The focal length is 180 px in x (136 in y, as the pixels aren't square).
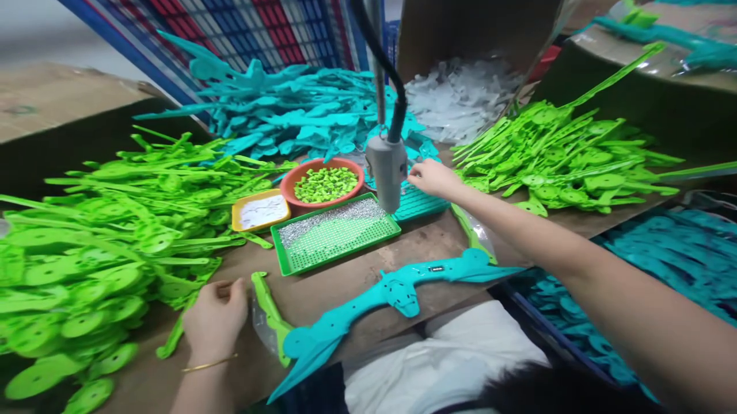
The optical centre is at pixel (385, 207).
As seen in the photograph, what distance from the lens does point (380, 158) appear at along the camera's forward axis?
18.3 centimetres

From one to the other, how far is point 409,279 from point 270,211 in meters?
0.37

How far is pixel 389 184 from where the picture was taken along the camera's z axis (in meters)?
0.22

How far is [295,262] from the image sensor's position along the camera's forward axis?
0.37m

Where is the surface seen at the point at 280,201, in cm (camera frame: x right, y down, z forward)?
(-26.0, -1.9, 44.8)

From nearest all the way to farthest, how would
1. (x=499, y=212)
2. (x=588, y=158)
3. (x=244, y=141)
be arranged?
1. (x=499, y=212)
2. (x=588, y=158)
3. (x=244, y=141)

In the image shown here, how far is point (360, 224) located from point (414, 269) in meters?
0.17

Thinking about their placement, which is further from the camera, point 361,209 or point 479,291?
point 361,209

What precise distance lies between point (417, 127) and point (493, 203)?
0.36m

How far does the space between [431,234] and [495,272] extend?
13.8 centimetres

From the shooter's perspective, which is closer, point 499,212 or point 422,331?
point 499,212

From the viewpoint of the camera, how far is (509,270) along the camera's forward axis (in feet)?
1.02

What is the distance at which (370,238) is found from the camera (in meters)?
0.39

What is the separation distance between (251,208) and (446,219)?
46.9 centimetres

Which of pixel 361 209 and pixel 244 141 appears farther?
pixel 244 141

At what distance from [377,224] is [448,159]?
33.0 cm

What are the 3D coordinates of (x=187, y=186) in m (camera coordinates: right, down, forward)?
(-0.461, -0.063, 0.423)

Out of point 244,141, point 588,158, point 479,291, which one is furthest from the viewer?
point 244,141

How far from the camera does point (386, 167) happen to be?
193mm

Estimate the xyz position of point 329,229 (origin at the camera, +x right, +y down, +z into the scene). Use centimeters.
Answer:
(-12.7, 6.8, 41.0)

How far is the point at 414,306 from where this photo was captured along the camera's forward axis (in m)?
0.29

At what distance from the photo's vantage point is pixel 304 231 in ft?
1.34

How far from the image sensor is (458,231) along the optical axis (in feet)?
1.29
